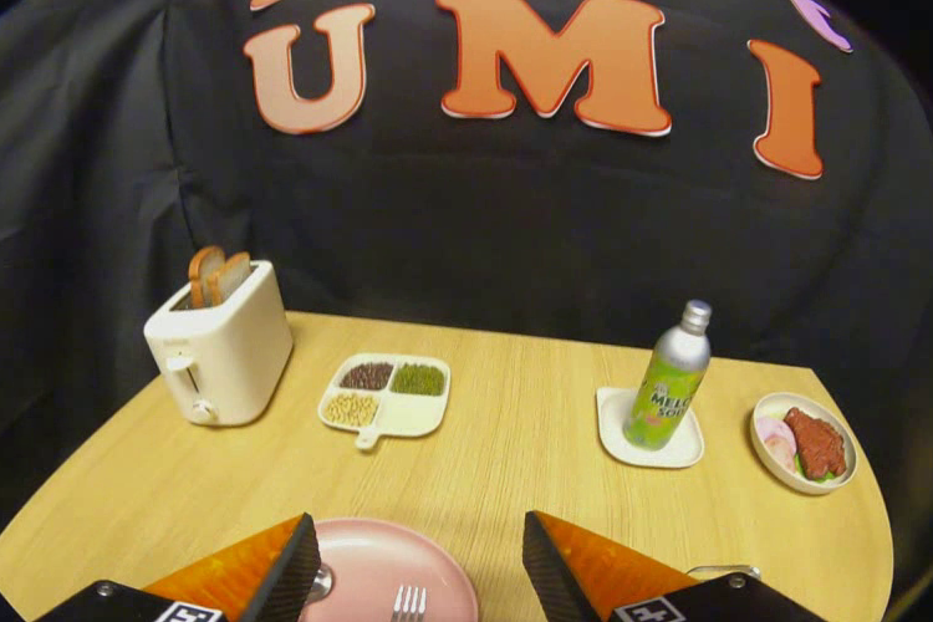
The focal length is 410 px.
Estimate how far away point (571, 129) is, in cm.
50.0
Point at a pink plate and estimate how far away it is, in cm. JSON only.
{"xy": [432, 600], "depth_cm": 27.9}
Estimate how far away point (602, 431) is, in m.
0.46
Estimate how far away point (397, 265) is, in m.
0.76
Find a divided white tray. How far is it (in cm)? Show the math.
Location: (413, 414)
Edges: (320, 401), (448, 401)
Size in the image = 448 − 320 = 128 px
True size ≈ 16.6 cm
Distance = focal length × true size / size in the image = 410 × 16.6 / 128 = 53.2 cm
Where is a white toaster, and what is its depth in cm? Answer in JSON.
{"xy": [222, 357], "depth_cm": 42.2}
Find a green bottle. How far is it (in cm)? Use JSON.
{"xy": [672, 378], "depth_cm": 35.9}
